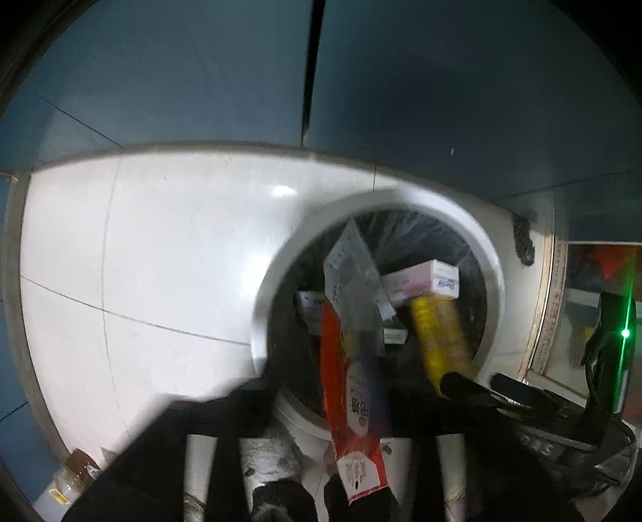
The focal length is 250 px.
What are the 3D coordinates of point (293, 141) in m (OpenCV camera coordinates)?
(-0.043, -0.192, 0.333)

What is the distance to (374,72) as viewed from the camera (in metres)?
0.149

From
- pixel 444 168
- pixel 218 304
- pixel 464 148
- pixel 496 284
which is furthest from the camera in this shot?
pixel 218 304

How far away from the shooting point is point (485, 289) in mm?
190

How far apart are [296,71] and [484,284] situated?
0.255 metres

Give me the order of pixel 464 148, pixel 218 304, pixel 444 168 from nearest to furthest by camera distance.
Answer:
1. pixel 464 148
2. pixel 444 168
3. pixel 218 304

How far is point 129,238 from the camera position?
375 millimetres

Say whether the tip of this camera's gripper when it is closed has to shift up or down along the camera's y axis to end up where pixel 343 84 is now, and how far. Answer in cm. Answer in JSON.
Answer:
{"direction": "up", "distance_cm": 20.1}

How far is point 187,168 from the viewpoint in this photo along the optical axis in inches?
14.79

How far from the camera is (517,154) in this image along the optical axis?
19.6cm

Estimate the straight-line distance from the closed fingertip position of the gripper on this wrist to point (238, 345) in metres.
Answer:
0.334

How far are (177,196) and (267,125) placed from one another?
0.218m

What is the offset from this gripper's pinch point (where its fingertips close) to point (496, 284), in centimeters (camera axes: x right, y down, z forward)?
(15.2, -2.2, 4.6)

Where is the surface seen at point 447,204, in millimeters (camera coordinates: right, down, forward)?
(105, -55, 184)

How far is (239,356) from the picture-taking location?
41.2 cm

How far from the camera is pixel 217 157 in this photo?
1.247 feet

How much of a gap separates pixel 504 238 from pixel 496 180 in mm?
219

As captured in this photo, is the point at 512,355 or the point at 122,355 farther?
the point at 512,355

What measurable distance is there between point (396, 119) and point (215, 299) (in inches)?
15.18

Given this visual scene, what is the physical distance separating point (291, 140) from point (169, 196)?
0.245 m

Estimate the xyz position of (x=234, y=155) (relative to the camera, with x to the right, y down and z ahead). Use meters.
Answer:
(-0.155, -0.200, 0.383)

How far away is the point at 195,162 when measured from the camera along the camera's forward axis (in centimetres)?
37.6

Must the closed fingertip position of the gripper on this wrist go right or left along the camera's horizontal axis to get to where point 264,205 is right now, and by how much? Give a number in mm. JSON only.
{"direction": "left", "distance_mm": 97}

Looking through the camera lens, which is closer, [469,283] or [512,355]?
[469,283]

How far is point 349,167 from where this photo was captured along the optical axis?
410 mm

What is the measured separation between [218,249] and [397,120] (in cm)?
33.5

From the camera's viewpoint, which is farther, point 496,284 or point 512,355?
point 512,355
